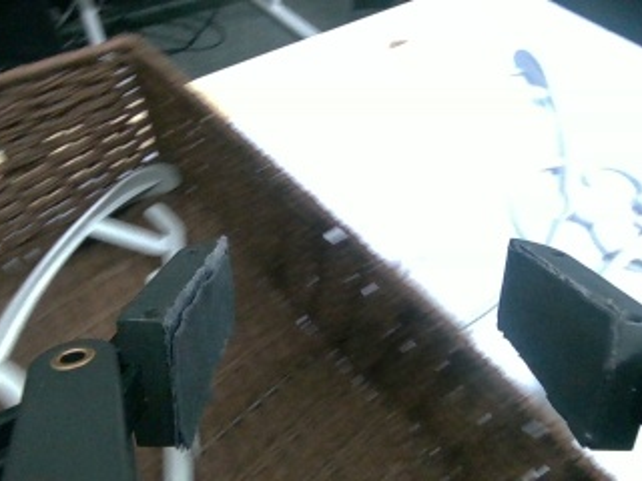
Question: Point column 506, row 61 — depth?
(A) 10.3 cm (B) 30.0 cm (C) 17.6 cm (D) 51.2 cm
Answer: D

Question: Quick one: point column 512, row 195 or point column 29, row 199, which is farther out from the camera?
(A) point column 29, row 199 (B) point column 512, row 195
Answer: B

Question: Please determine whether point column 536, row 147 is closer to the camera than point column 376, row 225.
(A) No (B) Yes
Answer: A

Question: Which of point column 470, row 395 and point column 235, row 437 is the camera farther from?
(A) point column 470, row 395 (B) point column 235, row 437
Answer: B

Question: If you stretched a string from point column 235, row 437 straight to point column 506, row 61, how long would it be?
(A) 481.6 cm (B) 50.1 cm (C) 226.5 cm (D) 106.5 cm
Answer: B

